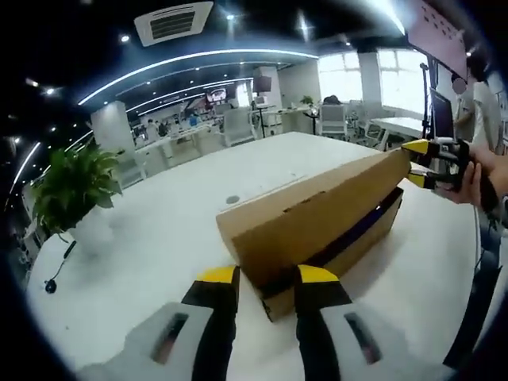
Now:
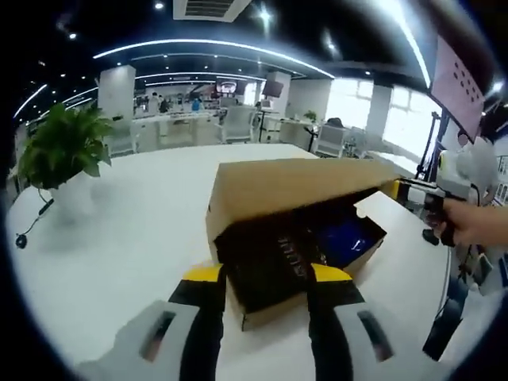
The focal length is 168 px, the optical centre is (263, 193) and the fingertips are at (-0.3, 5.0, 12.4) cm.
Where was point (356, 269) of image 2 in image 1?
[380, 235]
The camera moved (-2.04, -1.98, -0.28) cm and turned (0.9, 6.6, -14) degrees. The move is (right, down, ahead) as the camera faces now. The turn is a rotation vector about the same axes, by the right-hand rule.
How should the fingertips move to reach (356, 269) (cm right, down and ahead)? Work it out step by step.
In image 1: (380, 235)
Lens distortion: too large to triangulate
Estimated depth ≈ 26.9 cm
Right of the camera ≈ 18.4 cm
Down from the camera ≈ 15.0 cm
From the fingertips = (right, down, depth) - fingertips = (18.4, 15.0, 26.9) - (-0.3, 5.0, 12.4) = (18.7, 10.0, 14.5) cm
Between the fingers? no
